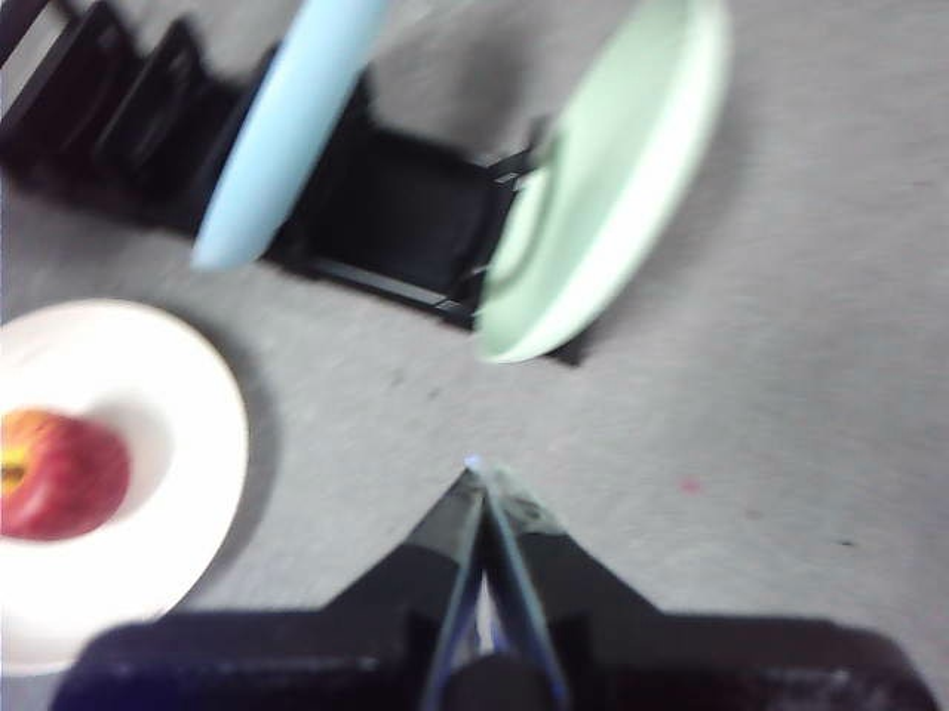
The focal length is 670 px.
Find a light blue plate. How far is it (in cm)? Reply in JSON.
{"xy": [301, 99], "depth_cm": 27.1}
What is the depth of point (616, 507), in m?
0.39
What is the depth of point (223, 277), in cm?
43.8
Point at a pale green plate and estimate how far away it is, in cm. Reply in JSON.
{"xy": [627, 137], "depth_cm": 33.0}
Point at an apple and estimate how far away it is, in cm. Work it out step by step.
Pixel: (64, 462)
Edge pixels: (64, 539), (66, 417)
Size in pixels = √((66 − 64)² + (539 − 417)²) = 122 px
True size ≈ 6.2 cm
Distance = focal length × true size / size in pixels = 670 × 6.2 / 122 = 34.0 cm
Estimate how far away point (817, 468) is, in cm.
39.0
